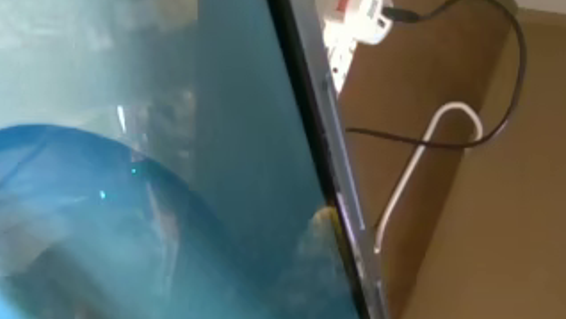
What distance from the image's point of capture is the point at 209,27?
65 mm

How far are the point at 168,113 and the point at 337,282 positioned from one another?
0.099ft

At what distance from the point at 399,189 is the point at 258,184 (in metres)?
0.717

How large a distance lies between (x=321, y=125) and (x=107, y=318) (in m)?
0.049

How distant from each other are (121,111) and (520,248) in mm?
857

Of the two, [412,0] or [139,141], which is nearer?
[139,141]

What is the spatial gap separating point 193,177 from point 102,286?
0.091 ft

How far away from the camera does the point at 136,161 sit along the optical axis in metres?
0.074

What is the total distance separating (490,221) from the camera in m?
0.871

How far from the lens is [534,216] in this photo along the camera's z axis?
2.738ft

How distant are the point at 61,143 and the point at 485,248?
0.870 metres

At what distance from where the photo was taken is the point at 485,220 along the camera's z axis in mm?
877

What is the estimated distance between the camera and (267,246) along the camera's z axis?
75 mm

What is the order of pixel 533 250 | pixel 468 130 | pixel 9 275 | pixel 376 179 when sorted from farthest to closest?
1. pixel 468 130
2. pixel 533 250
3. pixel 376 179
4. pixel 9 275

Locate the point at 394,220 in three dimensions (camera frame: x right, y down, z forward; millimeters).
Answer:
(154, 84, 791)

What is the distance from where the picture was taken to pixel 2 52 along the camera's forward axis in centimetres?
7.3

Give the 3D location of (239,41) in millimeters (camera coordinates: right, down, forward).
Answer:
(-5, -13, 64)

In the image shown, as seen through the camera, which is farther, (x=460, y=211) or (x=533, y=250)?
(x=460, y=211)

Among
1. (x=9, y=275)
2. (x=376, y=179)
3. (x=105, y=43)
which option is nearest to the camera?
(x=105, y=43)

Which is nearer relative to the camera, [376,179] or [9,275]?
[9,275]

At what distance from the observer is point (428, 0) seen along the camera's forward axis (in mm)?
691

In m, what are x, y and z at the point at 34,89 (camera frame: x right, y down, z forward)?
(-0.031, -0.008, 0.073)

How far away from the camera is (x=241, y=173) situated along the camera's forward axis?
71 millimetres
